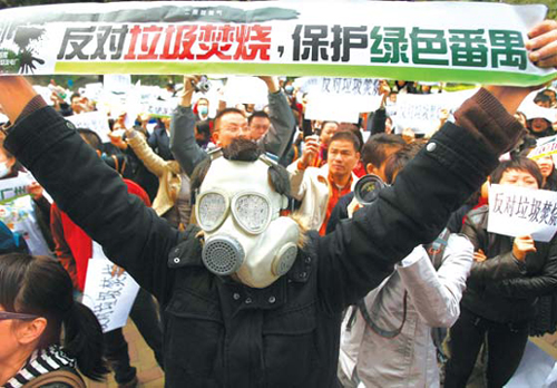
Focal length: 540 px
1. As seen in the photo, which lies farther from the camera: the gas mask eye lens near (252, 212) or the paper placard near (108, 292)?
the paper placard
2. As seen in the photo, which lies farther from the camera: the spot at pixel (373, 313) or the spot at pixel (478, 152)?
the spot at pixel (373, 313)
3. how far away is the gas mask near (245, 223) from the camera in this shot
102.4 centimetres
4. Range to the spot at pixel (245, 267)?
100.5 centimetres
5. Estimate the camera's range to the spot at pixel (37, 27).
103.4 centimetres
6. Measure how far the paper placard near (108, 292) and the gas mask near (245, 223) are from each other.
90.7 centimetres
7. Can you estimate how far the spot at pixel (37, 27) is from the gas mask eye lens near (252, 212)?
54.6 centimetres
